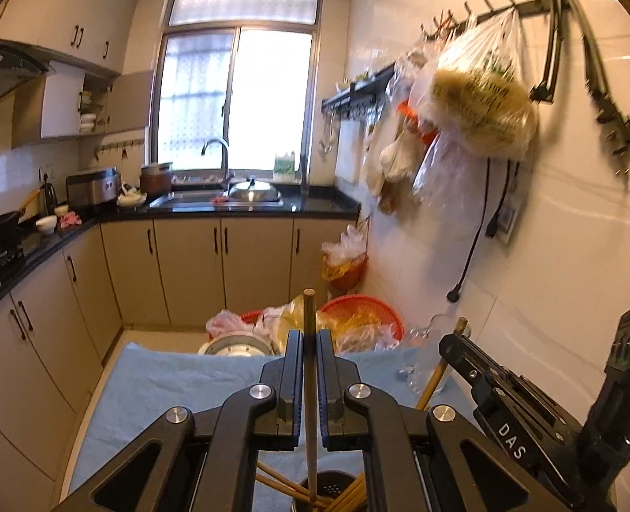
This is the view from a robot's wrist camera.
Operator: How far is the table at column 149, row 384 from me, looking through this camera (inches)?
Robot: 15.4 inches
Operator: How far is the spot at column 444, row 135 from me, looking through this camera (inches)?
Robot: 20.8 inches
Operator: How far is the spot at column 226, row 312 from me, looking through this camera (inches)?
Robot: 33.8 inches
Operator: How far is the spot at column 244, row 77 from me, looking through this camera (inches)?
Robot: 61.6 inches
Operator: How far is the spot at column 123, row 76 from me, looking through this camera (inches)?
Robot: 48.3 inches
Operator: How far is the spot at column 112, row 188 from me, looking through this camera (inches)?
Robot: 46.8 inches
